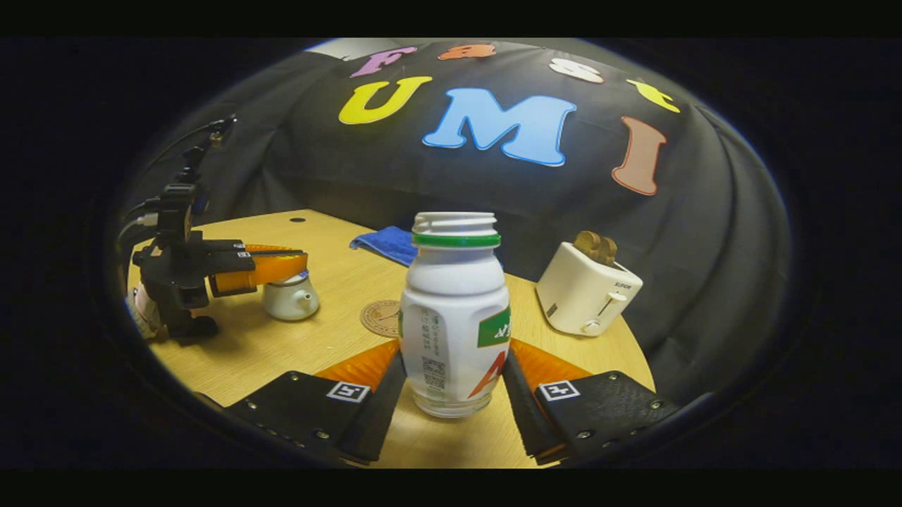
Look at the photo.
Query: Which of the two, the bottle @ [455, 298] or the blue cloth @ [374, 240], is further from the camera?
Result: The blue cloth.
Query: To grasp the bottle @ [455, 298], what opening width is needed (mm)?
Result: Around 52 mm.
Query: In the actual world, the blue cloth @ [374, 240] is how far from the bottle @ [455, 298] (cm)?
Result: Around 45 cm.
